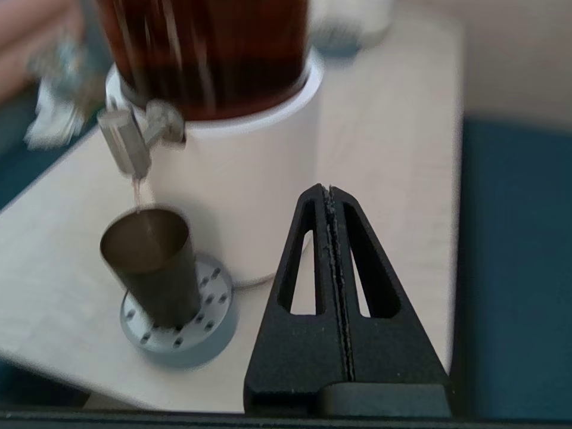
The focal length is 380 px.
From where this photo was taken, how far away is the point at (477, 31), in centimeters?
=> That's 110.5 centimeters.
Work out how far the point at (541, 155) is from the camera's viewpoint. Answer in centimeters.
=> Around 105.0 centimeters.
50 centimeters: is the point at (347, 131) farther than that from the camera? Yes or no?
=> Yes
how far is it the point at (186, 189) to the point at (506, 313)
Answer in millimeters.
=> I'd say 686 millimeters.
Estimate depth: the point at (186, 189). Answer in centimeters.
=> Roughly 36.0 centimeters.
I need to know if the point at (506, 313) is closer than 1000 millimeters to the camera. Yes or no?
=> Yes
